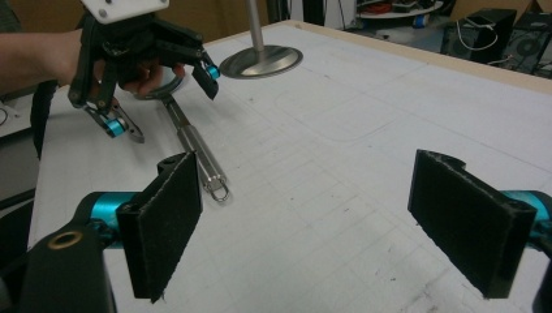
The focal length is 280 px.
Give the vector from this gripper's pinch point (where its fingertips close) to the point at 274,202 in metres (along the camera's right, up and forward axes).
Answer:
(-0.010, -0.029, 0.119)

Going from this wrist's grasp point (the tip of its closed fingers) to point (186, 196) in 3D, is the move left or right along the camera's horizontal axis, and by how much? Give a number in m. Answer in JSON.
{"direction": "left", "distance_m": 0.037}

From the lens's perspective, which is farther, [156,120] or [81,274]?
[156,120]

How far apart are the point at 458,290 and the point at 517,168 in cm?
12.8

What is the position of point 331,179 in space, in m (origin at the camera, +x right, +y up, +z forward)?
(0.049, -0.019, 0.243)

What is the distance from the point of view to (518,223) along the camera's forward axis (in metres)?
0.061

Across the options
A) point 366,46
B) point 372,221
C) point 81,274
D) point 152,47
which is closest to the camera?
point 81,274

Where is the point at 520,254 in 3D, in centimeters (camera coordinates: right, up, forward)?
(5.5, -2.2, 6.3)

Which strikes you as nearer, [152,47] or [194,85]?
[152,47]

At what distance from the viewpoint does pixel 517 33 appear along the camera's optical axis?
4.359ft

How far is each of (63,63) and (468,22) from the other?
176.2 centimetres

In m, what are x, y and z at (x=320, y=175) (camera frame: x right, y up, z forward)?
(0.041, -0.016, 0.249)

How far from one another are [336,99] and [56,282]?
0.339 meters

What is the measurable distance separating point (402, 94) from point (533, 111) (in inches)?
4.85

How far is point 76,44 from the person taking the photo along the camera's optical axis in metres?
0.303

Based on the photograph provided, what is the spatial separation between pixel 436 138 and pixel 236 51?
1.396ft

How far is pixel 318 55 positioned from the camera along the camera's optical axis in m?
0.487

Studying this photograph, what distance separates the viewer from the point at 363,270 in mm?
175

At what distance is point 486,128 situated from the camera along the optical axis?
267mm

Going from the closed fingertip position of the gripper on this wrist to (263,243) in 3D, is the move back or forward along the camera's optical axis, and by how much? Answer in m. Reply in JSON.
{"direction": "forward", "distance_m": 0.090}

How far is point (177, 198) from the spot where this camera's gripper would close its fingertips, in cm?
4.8

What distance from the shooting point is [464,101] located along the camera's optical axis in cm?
31.1

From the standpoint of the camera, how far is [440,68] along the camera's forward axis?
38.3 centimetres

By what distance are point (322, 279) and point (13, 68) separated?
0.396m

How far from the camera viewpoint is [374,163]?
0.251 meters

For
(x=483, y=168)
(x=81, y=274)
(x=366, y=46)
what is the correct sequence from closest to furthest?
(x=81, y=274) < (x=483, y=168) < (x=366, y=46)
